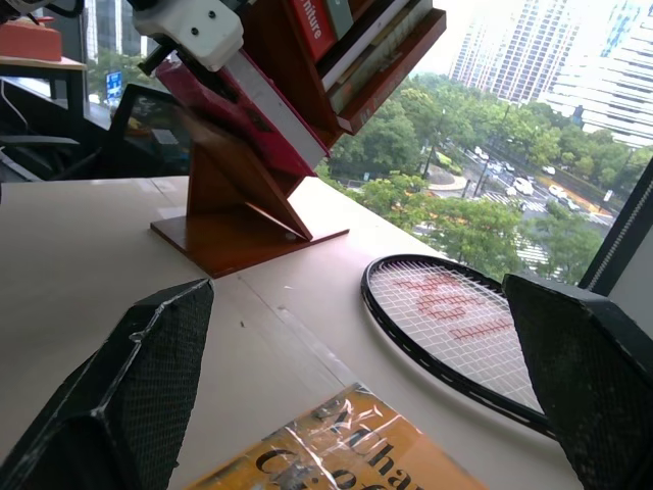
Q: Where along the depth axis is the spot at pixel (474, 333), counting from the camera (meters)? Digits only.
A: 0.463
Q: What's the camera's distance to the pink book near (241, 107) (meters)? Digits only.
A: 0.409
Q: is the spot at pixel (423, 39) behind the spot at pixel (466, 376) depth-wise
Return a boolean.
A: true
